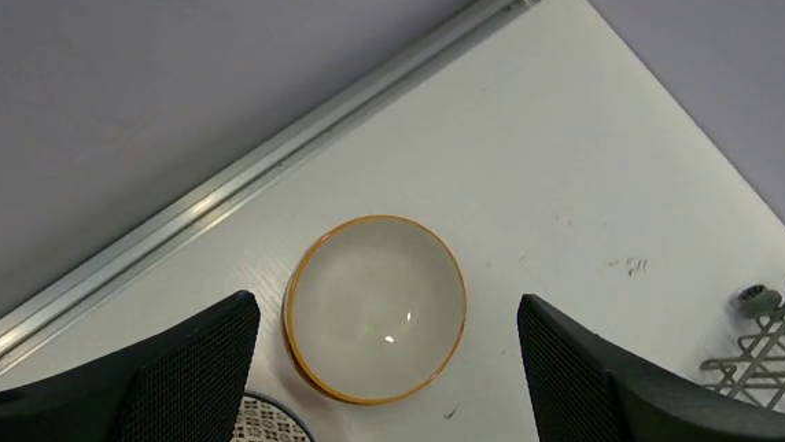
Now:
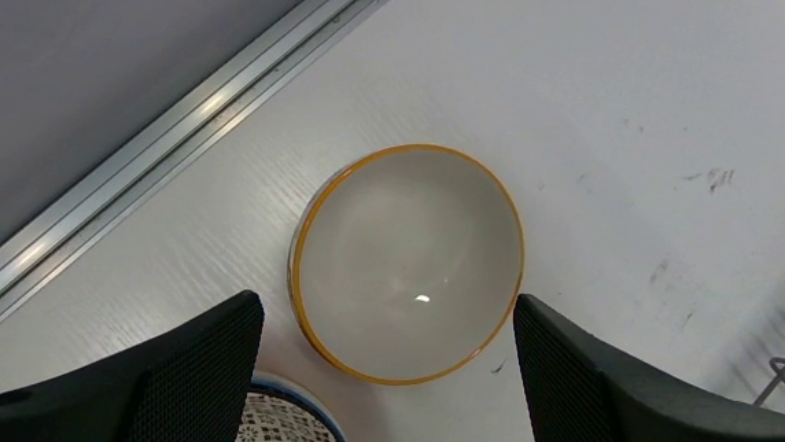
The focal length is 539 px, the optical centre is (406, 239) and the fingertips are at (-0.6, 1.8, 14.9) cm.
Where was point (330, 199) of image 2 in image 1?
[313, 258]
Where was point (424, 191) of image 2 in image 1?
[388, 255]
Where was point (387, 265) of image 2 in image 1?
[360, 313]
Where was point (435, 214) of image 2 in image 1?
[398, 272]
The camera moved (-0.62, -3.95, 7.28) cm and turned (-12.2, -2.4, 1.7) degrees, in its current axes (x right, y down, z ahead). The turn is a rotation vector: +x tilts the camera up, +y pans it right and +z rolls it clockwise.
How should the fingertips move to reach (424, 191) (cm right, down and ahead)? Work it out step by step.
In image 1: (388, 255)
Lens distortion: small
Without the rotation = (388, 255) rotated by (12.2, 2.4, -1.7) degrees = (409, 139)
Disparity in y = 139 - 191 = -52 px
Pixels from centre = 139 - 239 = -100 px
Depth = (focal length * move down - pixels from centre * move ahead) / disparity = (539 * (-3.95) - (-100) * 7.28) / (-52) = (-2129.05 - (-728)) / (-52) = -1401.05 / (-52) = 26.9 cm
Right of the camera = (x - centre x) * depth / focal length = (424 - 406) * 26.9 / 539 = 0.9 cm
Down from the camera = (y - centre y) * depth / focal length = (191 - 239) * 26.9 / 539 = -2.4 cm
From the fingertips = (right, down, depth) - fingertips = (0.9, -2.4, 26.9) - (-0.6, 1.8, 14.9) = (1.5, -4.2, 12.0) cm
Between the fingers? no
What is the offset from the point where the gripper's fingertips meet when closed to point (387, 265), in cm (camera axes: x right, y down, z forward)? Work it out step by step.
In image 1: (360, 313)
Lens distortion: small
Without the rotation = (360, 313) rotated by (12.2, 2.4, -1.7) degrees = (383, 199)
Disparity in y = 199 - 265 = -66 px
Pixels from centre = 199 - 239 = -40 px
Depth = (focal length * move down - pixels from centre * move ahead) / disparity = (539 * (-3.95) - (-40) * 7.28) / (-66) = (-2129.05 - (-291.2)) / (-66) = -1837.85 / (-66) = 27.8 cm
Right of the camera = (x - centre x) * depth / focal length = (387 - 406) * 27.8 / 539 = -1.0 cm
Down from the camera = (y - centre y) * depth / focal length = (265 - 239) * 27.8 / 539 = 1.3 cm
From the fingertips = (right, down, depth) - fingertips = (-1.0, 1.3, 27.8) - (-0.6, 1.8, 14.9) = (-0.4, -0.5, 12.9) cm
Between the fingers? no
